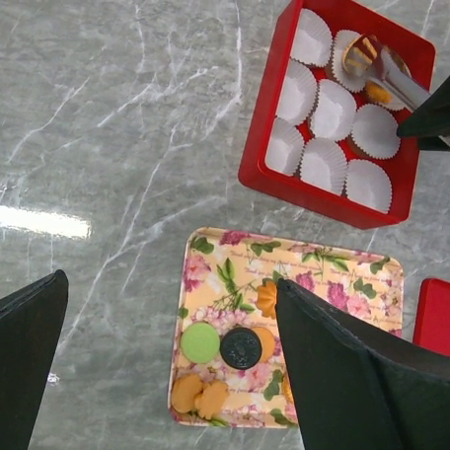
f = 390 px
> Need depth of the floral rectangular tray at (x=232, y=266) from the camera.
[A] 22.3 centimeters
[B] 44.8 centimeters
B
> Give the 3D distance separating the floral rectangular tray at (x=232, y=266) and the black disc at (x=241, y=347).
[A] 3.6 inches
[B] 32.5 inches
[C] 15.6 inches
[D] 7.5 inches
A
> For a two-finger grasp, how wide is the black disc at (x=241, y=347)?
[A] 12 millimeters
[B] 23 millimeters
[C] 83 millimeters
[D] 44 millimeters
D
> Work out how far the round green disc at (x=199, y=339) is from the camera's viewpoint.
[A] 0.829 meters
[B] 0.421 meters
B
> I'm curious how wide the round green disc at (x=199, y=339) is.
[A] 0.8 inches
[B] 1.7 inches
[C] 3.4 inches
B
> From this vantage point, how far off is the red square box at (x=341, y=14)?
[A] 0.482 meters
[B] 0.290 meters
A
